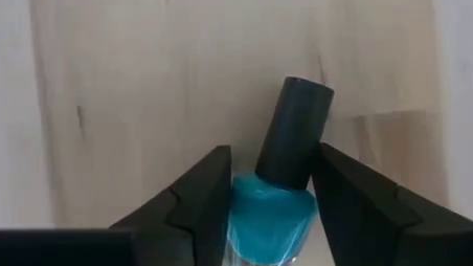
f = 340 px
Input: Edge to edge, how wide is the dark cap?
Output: 15 millimeters
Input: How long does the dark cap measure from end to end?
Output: 31 millimeters
